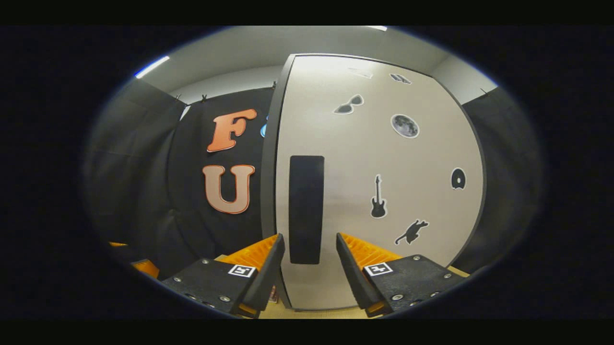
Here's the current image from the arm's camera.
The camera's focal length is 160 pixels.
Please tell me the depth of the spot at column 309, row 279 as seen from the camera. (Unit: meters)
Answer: 0.163 meters.
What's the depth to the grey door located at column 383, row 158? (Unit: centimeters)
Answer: 18.0 centimeters.
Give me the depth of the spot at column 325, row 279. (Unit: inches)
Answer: 6.4 inches.
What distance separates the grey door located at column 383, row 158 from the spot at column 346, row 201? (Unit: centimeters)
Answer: 8.0 centimeters.
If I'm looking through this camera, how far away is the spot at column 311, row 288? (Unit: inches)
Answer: 6.3 inches.
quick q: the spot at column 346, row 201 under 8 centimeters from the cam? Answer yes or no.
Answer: No.
